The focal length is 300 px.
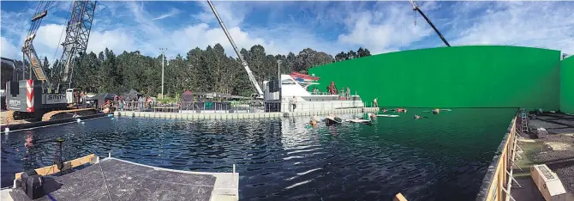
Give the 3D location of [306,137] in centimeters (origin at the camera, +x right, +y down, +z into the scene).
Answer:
(123, 238, 1922)

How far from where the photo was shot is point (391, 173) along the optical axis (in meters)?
10.7

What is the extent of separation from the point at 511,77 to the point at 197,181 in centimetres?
5473

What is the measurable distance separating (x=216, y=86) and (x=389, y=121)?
144 feet

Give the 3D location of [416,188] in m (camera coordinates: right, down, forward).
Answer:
(3.94, 2.67, 9.14)

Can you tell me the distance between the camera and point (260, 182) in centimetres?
971

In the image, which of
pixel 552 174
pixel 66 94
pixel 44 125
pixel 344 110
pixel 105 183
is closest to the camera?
pixel 105 183

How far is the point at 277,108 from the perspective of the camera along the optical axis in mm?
37531

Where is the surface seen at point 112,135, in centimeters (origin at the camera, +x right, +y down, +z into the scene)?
(-1164, 232, 2009)

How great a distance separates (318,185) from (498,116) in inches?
1355

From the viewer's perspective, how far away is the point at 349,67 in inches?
2554

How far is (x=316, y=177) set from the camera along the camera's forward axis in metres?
10.3

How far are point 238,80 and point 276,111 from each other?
108 feet

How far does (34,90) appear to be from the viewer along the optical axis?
72.6 ft

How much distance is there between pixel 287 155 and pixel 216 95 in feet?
108

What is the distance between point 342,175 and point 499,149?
543 cm

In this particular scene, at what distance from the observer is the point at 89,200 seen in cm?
488

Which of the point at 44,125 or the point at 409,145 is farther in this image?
the point at 44,125

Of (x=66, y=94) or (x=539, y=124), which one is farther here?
(x=66, y=94)

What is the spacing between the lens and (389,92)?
192 feet

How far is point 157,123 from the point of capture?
28172mm

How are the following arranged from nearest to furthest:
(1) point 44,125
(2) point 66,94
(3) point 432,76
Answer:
(1) point 44,125, (2) point 66,94, (3) point 432,76
